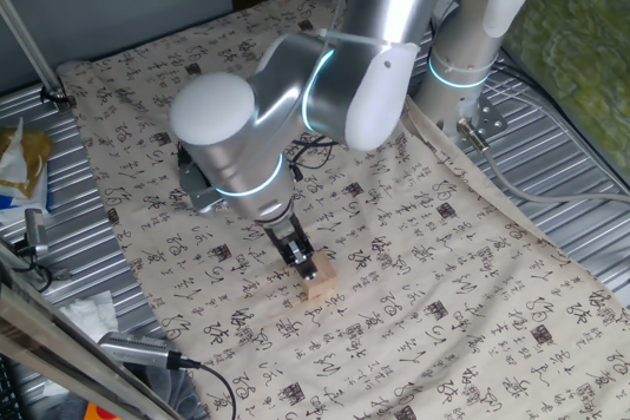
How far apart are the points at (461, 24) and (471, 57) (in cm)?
7.0
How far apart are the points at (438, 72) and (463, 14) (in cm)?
14.6
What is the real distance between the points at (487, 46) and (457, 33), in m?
0.061
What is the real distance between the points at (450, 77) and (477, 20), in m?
0.146
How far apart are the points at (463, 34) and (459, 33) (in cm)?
0.7
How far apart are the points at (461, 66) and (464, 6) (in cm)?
12.6
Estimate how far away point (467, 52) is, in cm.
100.0
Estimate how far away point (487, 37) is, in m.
0.963
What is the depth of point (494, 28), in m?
0.944
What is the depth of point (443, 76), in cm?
107.5
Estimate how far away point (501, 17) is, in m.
0.914
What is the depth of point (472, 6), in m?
0.918
